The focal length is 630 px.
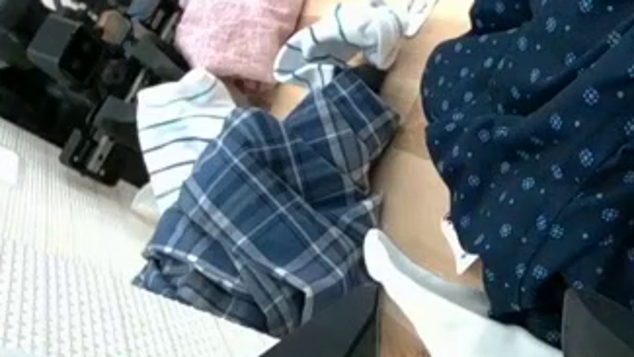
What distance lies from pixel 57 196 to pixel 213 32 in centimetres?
19.3

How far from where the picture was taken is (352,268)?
0.34 metres

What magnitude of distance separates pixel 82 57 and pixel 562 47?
0.50 metres

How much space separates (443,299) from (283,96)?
0.38m

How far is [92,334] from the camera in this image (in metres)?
0.24

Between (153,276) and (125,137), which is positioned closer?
(153,276)

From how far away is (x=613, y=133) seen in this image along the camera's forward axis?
0.17 meters

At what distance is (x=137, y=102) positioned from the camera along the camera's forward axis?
0.58 metres

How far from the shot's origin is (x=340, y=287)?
0.33 meters

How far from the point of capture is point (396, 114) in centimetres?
41.4

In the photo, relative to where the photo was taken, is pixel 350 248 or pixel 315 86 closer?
pixel 350 248

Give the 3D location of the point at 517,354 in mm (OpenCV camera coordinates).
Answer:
(75, 65, 224)

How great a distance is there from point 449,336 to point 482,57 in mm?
134

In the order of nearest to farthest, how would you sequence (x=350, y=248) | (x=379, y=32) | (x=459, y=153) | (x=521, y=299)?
(x=521, y=299) → (x=459, y=153) → (x=350, y=248) → (x=379, y=32)

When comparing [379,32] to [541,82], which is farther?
[379,32]

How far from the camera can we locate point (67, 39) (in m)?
0.59

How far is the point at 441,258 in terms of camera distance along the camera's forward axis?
1.077ft

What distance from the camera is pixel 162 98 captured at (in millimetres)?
565

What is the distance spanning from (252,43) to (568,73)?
43.1 centimetres

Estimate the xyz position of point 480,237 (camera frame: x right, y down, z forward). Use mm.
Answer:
(59, 21, 222)

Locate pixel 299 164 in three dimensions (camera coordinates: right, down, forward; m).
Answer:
(-0.008, -0.007, 0.366)

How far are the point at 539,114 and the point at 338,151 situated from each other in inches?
7.47

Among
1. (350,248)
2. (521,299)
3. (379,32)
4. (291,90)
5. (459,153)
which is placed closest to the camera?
(521,299)
